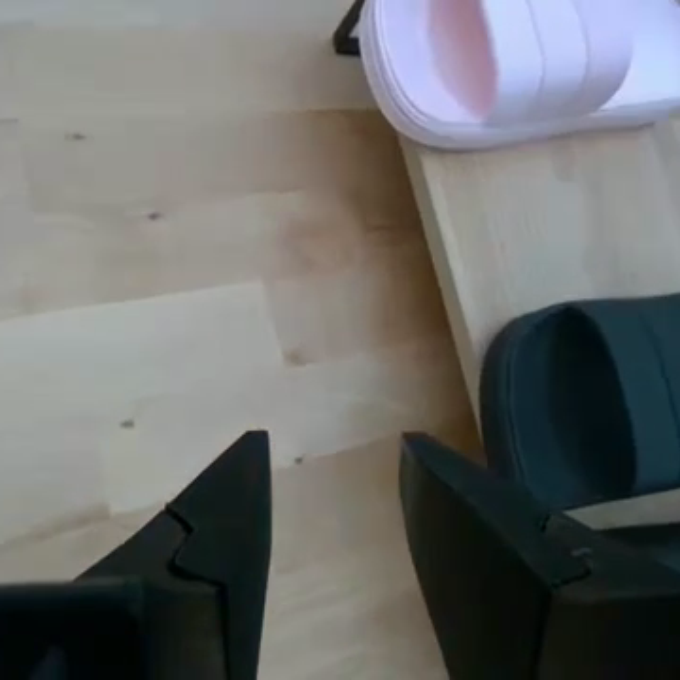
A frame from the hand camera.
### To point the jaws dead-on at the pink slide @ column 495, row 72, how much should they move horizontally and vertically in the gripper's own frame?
8.7 cm to the right and 7.8 cm up to line up with the pink slide @ column 495, row 72.

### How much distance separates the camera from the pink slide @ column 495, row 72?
Depth: 27.6 cm.

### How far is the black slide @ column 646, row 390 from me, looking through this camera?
I'd say 26.2 cm.

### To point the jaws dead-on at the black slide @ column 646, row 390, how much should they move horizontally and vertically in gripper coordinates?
In the gripper frame, pointing the fingers straight at the black slide @ column 646, row 390 calls for a shift of 14.7 cm to the right and 5.2 cm down.

